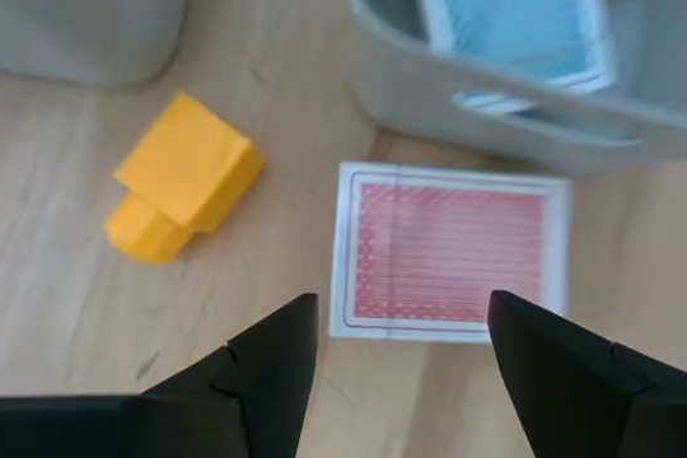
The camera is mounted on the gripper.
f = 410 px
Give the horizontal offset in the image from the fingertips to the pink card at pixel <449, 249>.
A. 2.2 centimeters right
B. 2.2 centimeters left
A.
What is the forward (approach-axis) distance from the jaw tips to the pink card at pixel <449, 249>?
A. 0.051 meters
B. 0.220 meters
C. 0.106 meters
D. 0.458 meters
A.
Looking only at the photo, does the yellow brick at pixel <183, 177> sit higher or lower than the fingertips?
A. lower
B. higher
B.
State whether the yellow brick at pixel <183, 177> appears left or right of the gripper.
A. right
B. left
B.
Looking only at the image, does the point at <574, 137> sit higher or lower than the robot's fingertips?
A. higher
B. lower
A.
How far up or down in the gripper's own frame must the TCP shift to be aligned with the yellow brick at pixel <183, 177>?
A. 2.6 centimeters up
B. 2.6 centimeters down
A.
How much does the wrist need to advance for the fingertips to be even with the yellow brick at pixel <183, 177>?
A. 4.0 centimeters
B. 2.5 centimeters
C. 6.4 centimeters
A.
